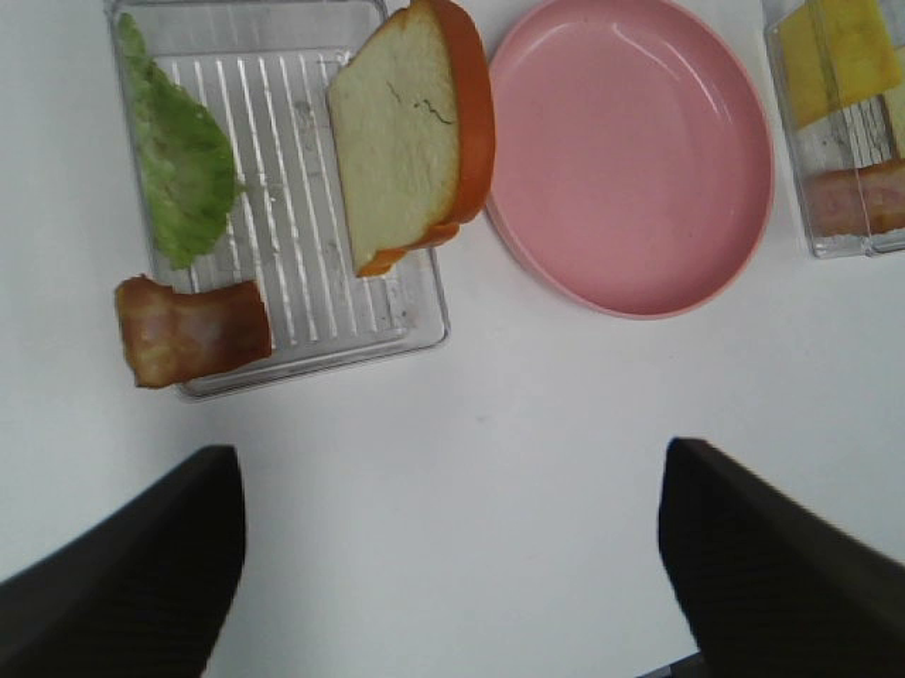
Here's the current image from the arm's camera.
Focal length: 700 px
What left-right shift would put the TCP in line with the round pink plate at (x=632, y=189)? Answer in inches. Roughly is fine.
Roughly 5in right for the round pink plate at (x=632, y=189).

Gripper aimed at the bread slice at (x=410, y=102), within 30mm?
no

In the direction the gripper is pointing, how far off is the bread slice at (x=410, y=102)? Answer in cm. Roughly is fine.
22cm.

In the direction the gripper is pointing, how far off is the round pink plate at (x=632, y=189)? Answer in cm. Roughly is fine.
Close to 35cm.

